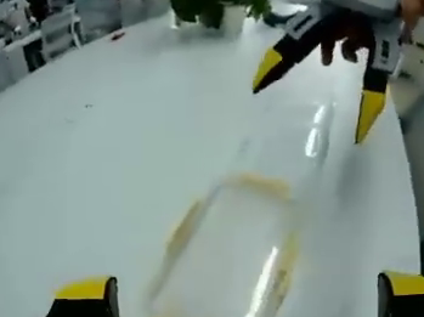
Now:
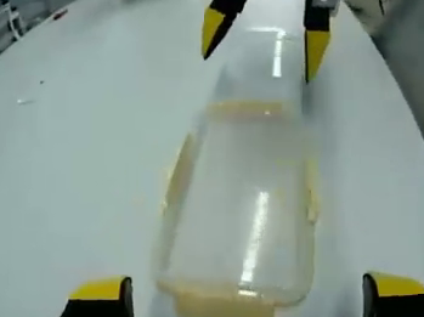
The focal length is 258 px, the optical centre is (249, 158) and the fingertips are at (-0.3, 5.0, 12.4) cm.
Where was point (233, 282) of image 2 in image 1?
out of view
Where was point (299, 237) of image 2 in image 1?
[267, 304]
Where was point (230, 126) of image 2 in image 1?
[239, 198]
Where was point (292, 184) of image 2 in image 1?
[275, 260]
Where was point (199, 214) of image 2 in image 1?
[191, 267]
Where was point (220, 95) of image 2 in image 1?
[241, 164]
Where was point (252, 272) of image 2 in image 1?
out of view
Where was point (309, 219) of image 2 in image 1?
[278, 293]
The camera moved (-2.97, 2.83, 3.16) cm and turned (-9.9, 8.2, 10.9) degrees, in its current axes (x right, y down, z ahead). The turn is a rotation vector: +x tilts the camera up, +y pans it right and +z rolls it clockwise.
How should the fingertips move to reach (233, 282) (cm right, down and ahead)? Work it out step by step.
In image 1: out of view, so can't triangulate
Depth ≈ 15.9 cm
Right of the camera ≈ -1.1 cm
Down from the camera ≈ 8.3 cm
Offset = (right, down, depth) - fingertips = (-1.1, 8.3, 15.9) - (-0.3, 5.0, 12.4) = (-0.8, 3.3, 3.5) cm
Would the fingertips close on that exact spot? no
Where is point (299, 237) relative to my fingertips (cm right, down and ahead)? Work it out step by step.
In image 1: (267, 304)
Lens distortion: too large to triangulate
Depth ≈ 18.0 cm
Right of the camera ≈ 3.6 cm
Down from the camera ≈ 5.8 cm
Offset = (right, down, depth) - fingertips = (3.6, 5.8, 18.0) - (-0.3, 5.0, 12.4) = (3.9, 0.8, 5.6) cm
Would the fingertips close on that exact spot? no
